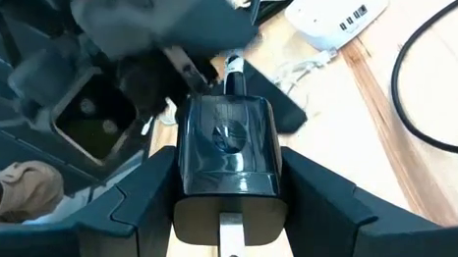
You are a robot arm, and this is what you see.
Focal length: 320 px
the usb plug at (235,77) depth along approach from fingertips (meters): 0.018
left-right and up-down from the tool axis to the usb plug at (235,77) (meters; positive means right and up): 0.002, 0.024
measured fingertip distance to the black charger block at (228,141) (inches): 0.8
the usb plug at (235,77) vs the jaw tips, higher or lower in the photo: higher
